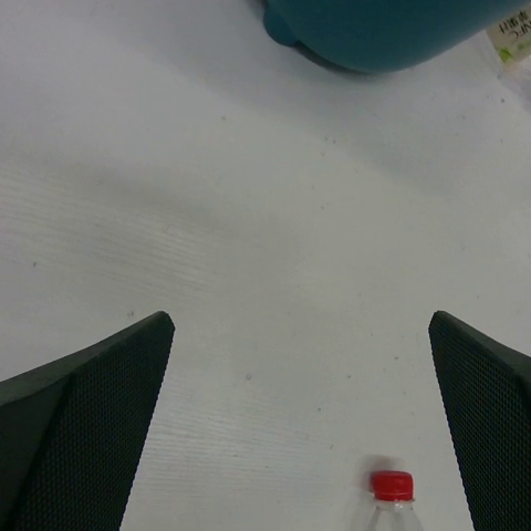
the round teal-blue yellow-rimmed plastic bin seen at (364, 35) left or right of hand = right
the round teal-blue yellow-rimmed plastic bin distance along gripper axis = 24 cm
